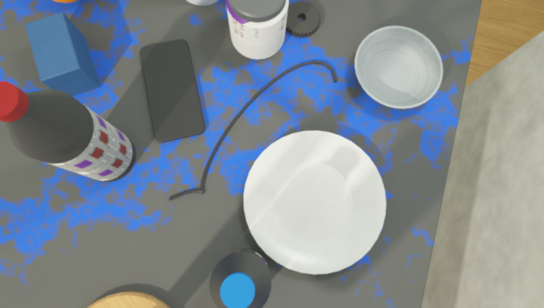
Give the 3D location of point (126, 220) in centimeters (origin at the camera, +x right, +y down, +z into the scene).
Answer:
(-19.2, 8.7, 49.7)

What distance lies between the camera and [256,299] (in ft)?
1.164

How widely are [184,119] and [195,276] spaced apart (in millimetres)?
210

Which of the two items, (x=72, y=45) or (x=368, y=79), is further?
(x=368, y=79)

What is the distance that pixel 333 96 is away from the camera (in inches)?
21.30

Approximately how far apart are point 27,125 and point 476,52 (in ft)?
4.749

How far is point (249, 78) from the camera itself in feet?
1.782

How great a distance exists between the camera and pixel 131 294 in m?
0.465

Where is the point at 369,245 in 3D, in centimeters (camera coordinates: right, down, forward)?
(12.4, 11.6, 48.1)

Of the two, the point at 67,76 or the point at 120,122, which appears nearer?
the point at 67,76

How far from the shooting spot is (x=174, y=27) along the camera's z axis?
0.556 m

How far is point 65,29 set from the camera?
482 millimetres

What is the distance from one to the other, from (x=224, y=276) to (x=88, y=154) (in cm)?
18.9

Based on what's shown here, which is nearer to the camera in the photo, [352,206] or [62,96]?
[62,96]

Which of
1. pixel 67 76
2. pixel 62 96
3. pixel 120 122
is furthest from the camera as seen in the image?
pixel 120 122

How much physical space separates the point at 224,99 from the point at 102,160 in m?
0.185

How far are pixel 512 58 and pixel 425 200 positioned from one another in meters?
0.446

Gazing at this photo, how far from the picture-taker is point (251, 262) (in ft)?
1.216

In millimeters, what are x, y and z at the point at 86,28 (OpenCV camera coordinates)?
(-271, -183, 552)

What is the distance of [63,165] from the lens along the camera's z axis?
38.8cm

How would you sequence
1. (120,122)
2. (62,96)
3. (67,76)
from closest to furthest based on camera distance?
1. (62,96)
2. (67,76)
3. (120,122)

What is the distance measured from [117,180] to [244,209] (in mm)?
178

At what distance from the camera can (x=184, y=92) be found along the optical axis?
1.730 ft
